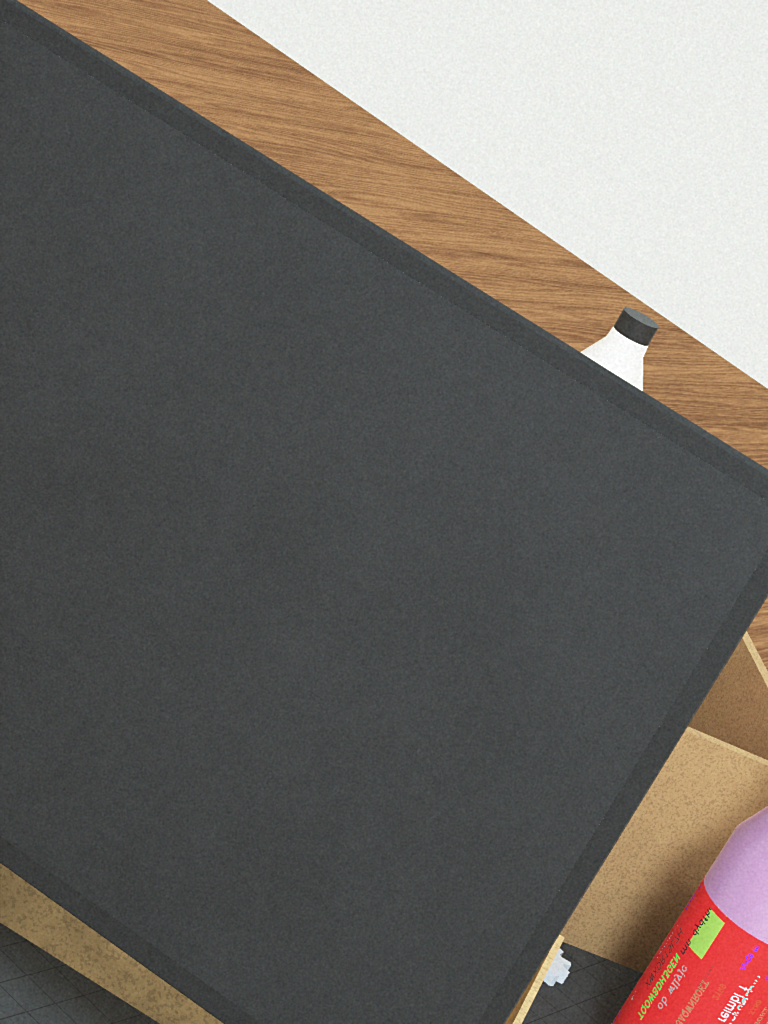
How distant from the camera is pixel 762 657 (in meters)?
4.580

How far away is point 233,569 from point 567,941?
67.4cm

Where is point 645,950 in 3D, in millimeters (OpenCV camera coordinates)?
(172, 289, 1706)

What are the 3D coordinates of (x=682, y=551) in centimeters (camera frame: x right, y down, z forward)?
(11.9, 1.6, 103.0)

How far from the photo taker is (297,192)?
106.4cm

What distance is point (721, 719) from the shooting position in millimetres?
1842

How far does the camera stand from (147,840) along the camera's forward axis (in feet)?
3.731

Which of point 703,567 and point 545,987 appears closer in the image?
point 703,567

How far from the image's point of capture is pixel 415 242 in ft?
19.820

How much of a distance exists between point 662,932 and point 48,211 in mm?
791

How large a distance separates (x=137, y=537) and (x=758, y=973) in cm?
54.0

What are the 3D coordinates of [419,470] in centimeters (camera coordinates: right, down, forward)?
(1.5, -1.7, 106.4)

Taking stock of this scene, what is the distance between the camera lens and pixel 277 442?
108.5 cm

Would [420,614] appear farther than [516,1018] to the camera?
No

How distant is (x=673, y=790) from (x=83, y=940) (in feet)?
1.466

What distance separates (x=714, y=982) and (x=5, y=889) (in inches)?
16.03

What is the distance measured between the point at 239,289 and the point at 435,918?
277 mm

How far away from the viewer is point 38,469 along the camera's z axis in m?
1.127

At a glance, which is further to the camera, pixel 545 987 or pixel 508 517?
pixel 545 987

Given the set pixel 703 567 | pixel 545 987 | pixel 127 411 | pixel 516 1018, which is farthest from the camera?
pixel 545 987

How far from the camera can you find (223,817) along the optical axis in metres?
1.122

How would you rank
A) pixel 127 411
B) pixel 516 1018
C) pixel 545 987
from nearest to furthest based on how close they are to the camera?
pixel 127 411 < pixel 516 1018 < pixel 545 987

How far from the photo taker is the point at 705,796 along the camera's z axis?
166.3 cm
